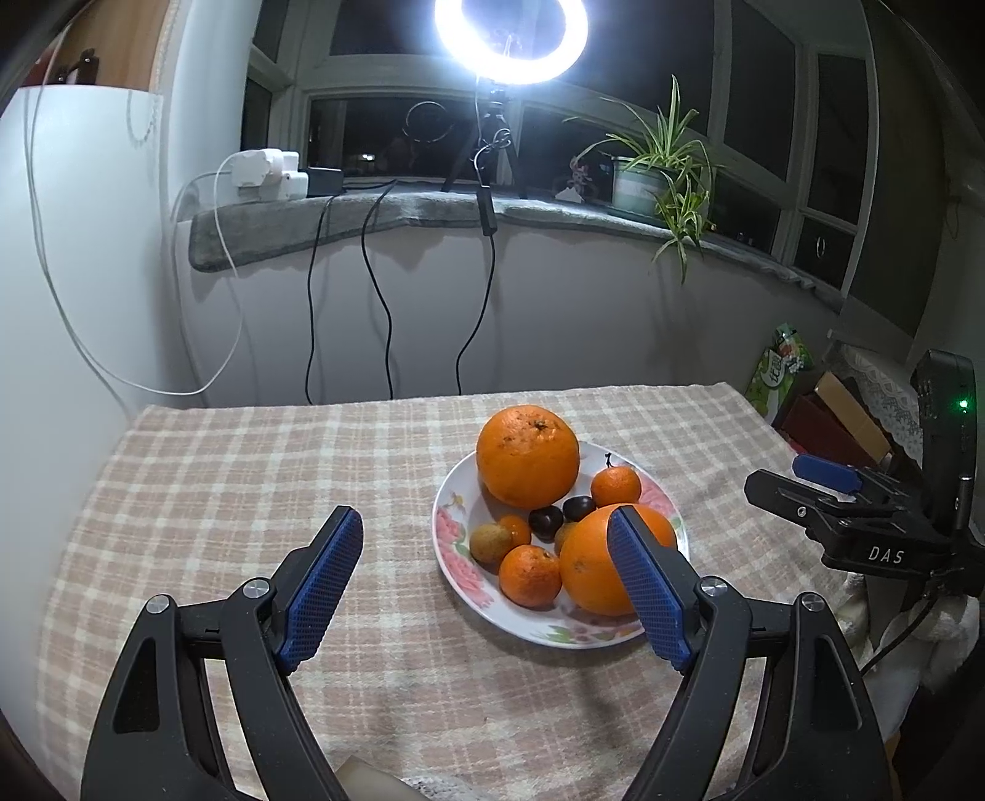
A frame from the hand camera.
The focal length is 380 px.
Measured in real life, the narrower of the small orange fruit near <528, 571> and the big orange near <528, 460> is the small orange fruit.
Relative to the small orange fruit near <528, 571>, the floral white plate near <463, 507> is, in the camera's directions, 3.9 centimetres left, 2.3 centimetres up and 5.6 centimetres forward.
